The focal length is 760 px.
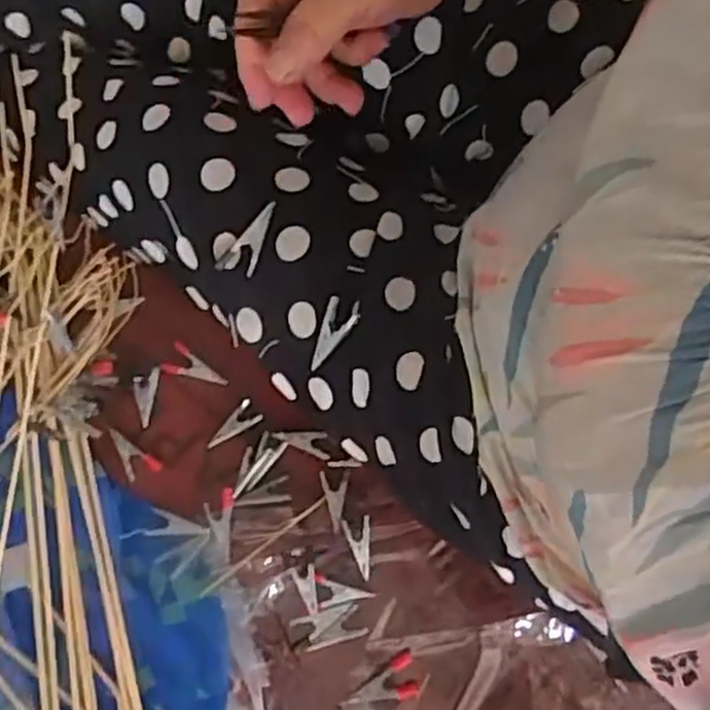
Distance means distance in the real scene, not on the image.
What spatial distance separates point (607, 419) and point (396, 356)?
0.182 metres

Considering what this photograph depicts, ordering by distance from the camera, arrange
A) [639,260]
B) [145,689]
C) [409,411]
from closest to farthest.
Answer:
1. [639,260]
2. [409,411]
3. [145,689]

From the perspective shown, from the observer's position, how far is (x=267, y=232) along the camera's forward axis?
415mm

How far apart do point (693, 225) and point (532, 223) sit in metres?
0.126

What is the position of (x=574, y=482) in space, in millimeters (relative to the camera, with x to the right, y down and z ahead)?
(68, 39, 239)

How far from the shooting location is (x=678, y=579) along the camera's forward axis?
22.1 centimetres

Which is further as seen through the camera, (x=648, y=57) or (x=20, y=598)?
(x=20, y=598)

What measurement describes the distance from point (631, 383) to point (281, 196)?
24.9cm

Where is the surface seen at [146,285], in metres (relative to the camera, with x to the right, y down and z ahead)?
(-0.154, -0.052, 0.560)

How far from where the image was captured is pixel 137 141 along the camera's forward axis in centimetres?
44.1

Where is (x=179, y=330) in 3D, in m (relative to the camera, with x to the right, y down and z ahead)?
(-0.130, -0.018, 0.561)

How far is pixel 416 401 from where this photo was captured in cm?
40.4

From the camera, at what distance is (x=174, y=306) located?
560 millimetres

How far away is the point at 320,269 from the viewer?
0.411 meters

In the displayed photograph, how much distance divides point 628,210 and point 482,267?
0.430 ft

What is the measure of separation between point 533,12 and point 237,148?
0.604 feet

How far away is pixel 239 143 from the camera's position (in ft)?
1.434

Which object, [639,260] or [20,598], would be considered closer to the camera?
[639,260]

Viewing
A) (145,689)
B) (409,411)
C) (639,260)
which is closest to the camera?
(639,260)

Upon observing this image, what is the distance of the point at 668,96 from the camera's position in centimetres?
24.9

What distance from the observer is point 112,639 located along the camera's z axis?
0.502 m

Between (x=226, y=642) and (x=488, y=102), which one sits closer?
(x=488, y=102)

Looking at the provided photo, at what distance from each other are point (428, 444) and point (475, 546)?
0.064 meters
